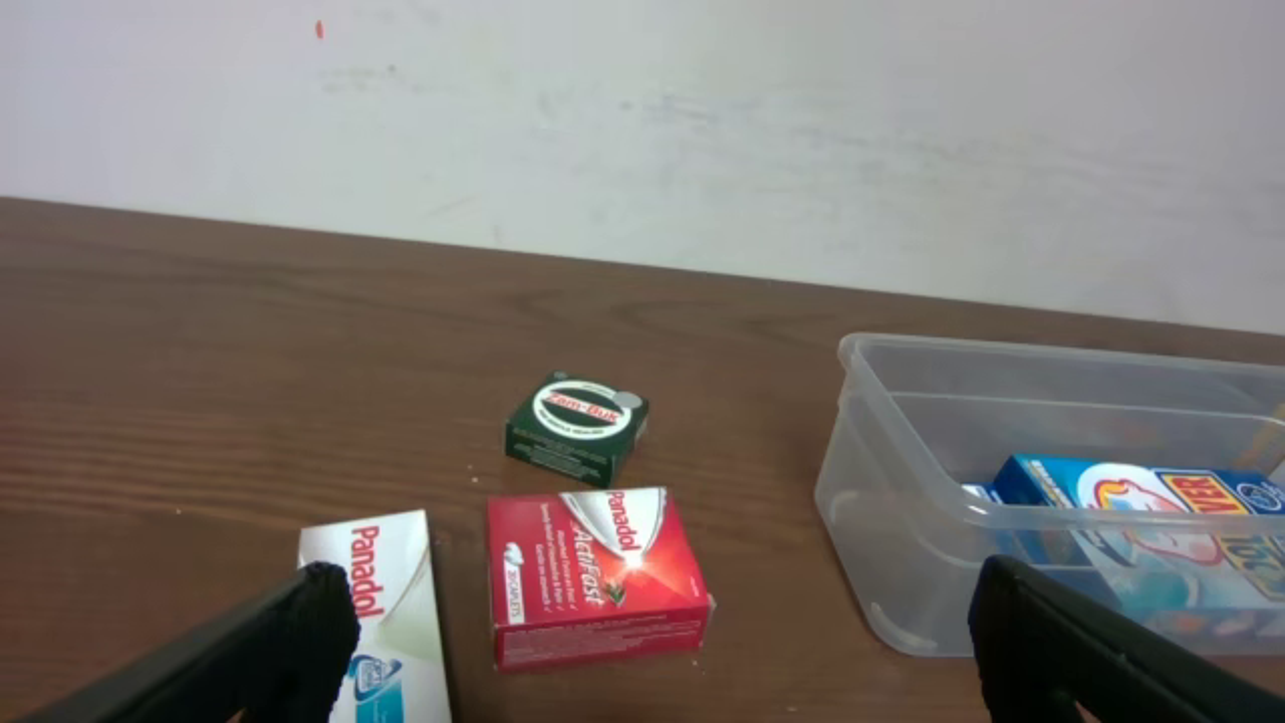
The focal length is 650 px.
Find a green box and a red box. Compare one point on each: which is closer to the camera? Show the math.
Green box: at (577, 424), depth ≈ 36.0 cm
Red box: at (599, 595), depth ≈ 26.1 cm
Comparison: 26.1 < 36.0
Closer to the camera: red box
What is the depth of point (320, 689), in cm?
8.7
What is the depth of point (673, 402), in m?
0.437
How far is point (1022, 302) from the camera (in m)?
0.667
